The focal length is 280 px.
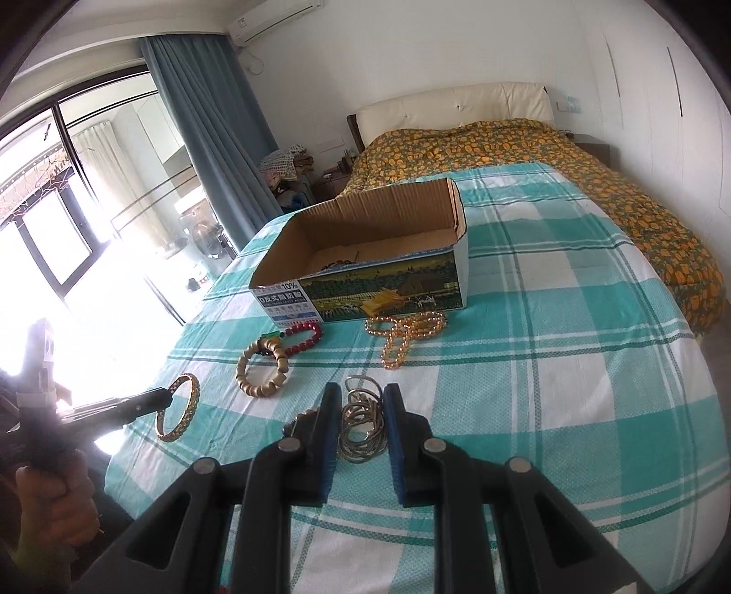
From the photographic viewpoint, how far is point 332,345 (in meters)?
0.347

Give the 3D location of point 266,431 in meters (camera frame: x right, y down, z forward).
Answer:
(-0.104, 0.128, 0.283)

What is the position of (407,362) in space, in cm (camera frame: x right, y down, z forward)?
(5.0, 4.8, 28.9)

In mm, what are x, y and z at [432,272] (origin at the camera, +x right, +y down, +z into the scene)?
(76, -46, 286)

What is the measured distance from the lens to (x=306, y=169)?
229.5 centimetres

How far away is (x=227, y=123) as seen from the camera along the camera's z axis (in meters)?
1.522

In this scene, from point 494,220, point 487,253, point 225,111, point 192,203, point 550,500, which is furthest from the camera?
point 192,203

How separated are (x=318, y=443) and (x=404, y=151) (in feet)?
6.953

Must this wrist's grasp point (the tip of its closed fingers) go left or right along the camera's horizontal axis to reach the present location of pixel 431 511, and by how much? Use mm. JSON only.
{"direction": "right", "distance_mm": 54}

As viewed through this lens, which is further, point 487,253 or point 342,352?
point 487,253

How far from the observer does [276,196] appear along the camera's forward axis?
2079mm

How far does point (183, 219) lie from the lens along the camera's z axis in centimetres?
238.1

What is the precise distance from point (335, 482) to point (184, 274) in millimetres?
3199

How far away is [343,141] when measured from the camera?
2215 mm

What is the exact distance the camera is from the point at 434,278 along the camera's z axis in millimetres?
292

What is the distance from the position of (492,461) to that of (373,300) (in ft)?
0.725

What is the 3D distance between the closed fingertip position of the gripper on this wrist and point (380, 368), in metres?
0.169

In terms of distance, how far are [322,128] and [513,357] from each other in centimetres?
264.0

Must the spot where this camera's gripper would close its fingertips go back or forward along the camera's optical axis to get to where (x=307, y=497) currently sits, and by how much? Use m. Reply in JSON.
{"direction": "back", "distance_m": 0.069}

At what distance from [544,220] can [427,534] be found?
46.7 centimetres

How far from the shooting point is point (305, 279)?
32.7cm

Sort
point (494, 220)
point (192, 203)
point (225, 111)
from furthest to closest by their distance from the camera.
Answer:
1. point (192, 203)
2. point (225, 111)
3. point (494, 220)

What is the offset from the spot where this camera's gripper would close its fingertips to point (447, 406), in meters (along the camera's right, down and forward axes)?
(0.079, 0.045, 0.109)

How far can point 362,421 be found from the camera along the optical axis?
0.375ft

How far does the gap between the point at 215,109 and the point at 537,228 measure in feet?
7.034

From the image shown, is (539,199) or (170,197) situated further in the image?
(170,197)

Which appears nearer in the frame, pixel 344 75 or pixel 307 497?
pixel 307 497
